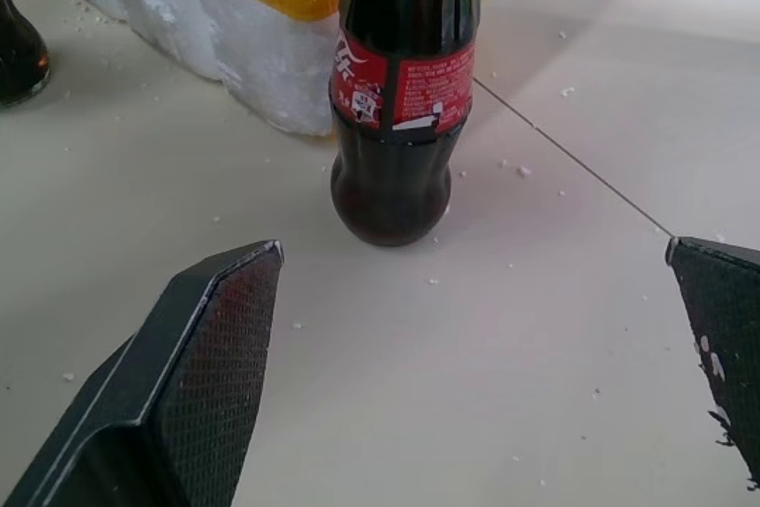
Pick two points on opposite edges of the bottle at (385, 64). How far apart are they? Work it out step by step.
True size: about 5.0 cm
Opposite edges: (335, 60), (472, 73)
Size in pixels = sqrt((472 - 335)^2 + (73 - 60)^2) = 138 px
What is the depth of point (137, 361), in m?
0.064
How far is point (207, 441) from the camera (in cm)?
6.8
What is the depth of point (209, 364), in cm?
7.0
